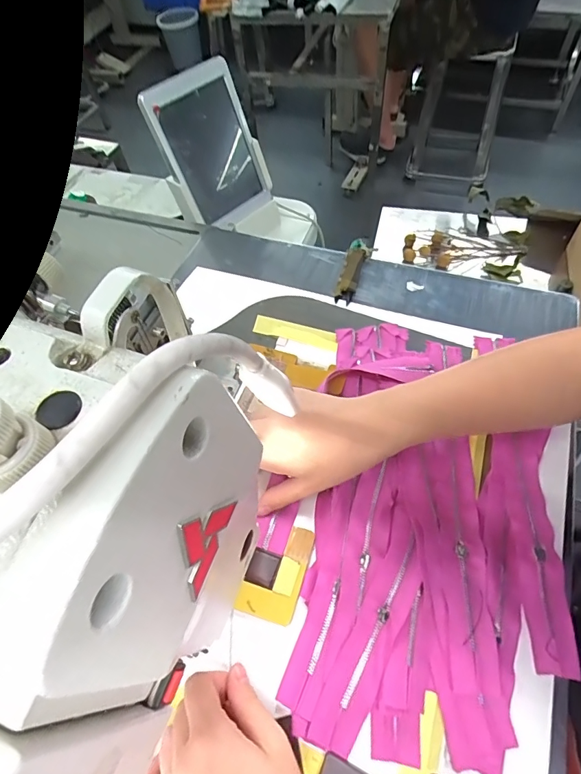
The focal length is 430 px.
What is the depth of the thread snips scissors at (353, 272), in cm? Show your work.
Opposite edges: (367, 239), (335, 303)
True span parallel to the image plane ≈ 8.5 cm
Span in pixels = √((367 - 335)² + (303 - 239)²) = 72 px
Depth = focal length × true span / span in pixels = 430 × 8.5 / 72 = 50.8 cm
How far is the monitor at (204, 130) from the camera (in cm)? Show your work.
Opposite edges: (177, 73), (236, 209)
True span parallel to the image plane ≈ 22.3 cm
Span in pixels = √((236 - 177)² + (209 - 73)²) = 148 px
Depth = focal length × true span / span in pixels = 430 × 22.3 / 148 = 64.8 cm
